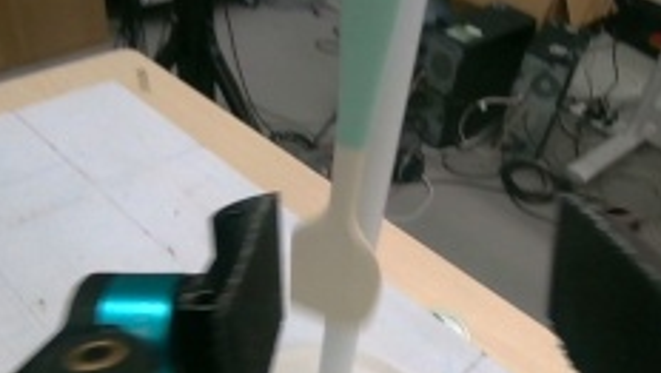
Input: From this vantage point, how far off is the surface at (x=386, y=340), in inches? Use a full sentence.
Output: The distance between the lens and the surface at (x=386, y=340) is 20.8 in.
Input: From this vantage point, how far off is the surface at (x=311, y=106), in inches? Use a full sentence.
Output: The distance between the lens and the surface at (x=311, y=106) is 84.2 in.
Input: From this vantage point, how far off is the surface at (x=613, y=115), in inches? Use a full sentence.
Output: The distance between the lens and the surface at (x=613, y=115) is 88.1 in.
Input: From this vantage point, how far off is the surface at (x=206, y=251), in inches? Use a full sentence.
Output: The distance between the lens and the surface at (x=206, y=251) is 23.7 in.
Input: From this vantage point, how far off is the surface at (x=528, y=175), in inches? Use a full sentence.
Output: The distance between the lens and the surface at (x=528, y=175) is 75.1 in.
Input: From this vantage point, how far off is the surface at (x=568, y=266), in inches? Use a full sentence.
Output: The distance between the lens and the surface at (x=568, y=266) is 3.7 in.
